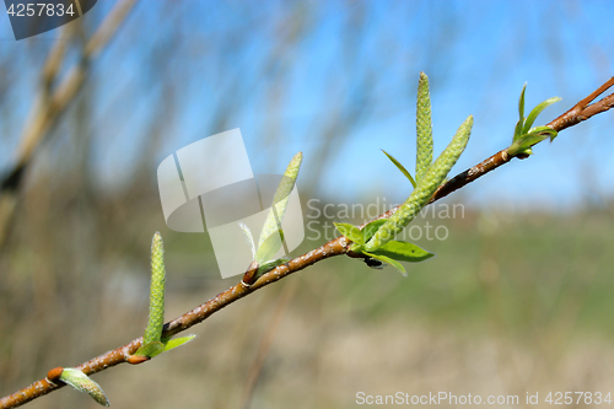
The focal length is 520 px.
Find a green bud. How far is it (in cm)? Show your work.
Position in the image: (84, 385)
Edge pixels: (63, 370), (109, 403)
Span in the image = sqrt((109 - 63)^2 + (403 - 370)^2) = 57 px
Real span ≈ 1.3 cm
Depth = focal length * real span / span in the image = 520 * 1.3 / 57 = 11.9 cm
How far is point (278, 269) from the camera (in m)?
0.12
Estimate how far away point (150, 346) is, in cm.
11.8
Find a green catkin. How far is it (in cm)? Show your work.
Position in the image: (423, 189)
Edge pixels: (372, 251), (472, 117)
Span in the image = sqrt((472 - 372)^2 + (251 - 117)^2) = 167 px
Real span ≈ 3.4 cm
Depth = focal length * real span / span in the image = 520 * 3.4 / 167 = 10.6 cm
